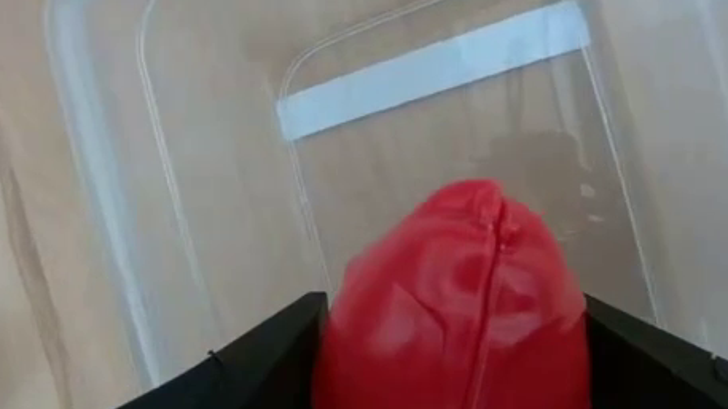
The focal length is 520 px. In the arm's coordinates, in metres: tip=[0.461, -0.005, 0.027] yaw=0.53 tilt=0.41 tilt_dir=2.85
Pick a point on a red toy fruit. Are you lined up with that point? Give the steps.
Red toy fruit: pixel (454, 341)
Going straight down, the gripper lands at: (440, 311)
Error right in the picture ~ 0.008 m
Error up in the picture ~ 0.004 m
Picture right, in the arm's axes = (cos(yaw), sin(yaw)) = (cos(0.53), sin(0.53)) = (0.863, 0.506)
Picture up, in the arm's axes = (-sin(yaw), cos(yaw)) = (-0.506, 0.863)
Move = error right * picture right + error up * picture up = 0.008 * (0.863, 0.506) + 0.004 * (-0.506, 0.863) = (0.005, 0.008) m
Goal = tip + move = (0.461, -0.005) + (0.005, 0.008) = (0.466, 0.003) m
Distance to move = sqrt(0.005**2 + 0.008**2) = 0.009 m
Lined up (within 0.02 m)? 0.009 < 0.02, so yes
